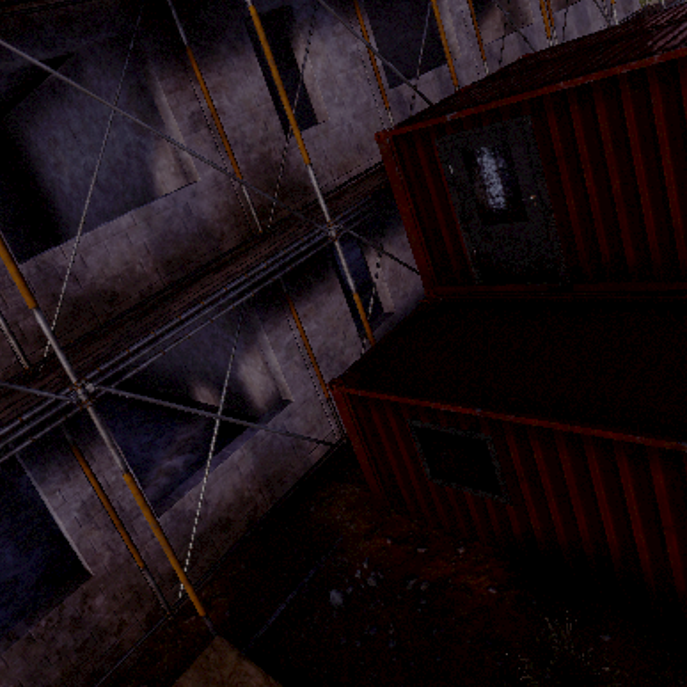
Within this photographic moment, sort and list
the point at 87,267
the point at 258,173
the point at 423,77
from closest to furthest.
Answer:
the point at 87,267 → the point at 258,173 → the point at 423,77

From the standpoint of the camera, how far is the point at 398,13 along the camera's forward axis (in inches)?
698

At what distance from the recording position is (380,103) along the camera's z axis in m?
11.0

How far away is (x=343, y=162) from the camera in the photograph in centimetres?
1036

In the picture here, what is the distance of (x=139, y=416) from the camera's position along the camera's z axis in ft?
45.2

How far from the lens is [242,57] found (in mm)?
8545

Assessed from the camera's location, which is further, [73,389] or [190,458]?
[190,458]

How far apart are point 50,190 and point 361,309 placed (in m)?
9.06

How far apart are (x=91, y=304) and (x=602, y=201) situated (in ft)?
20.8

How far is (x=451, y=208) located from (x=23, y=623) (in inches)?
305

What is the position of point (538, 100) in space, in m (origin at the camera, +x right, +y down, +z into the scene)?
(2.18, -2.80, 6.57)

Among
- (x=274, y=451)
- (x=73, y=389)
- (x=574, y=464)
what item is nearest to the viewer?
(x=73, y=389)

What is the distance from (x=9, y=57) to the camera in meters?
6.08

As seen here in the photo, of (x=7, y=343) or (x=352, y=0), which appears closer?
(x=7, y=343)

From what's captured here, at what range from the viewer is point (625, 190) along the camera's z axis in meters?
6.60

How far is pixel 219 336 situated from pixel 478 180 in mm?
5893

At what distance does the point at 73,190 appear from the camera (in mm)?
11865

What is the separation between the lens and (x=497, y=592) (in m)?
6.85

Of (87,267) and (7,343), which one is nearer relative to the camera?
(7,343)

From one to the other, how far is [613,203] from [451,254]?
226cm

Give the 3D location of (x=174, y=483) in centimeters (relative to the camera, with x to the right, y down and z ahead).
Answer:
(-322, 260, 1064)

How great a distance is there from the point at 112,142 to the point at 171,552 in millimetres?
7406

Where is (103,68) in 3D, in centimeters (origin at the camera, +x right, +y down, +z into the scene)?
(-406, -467, 879)
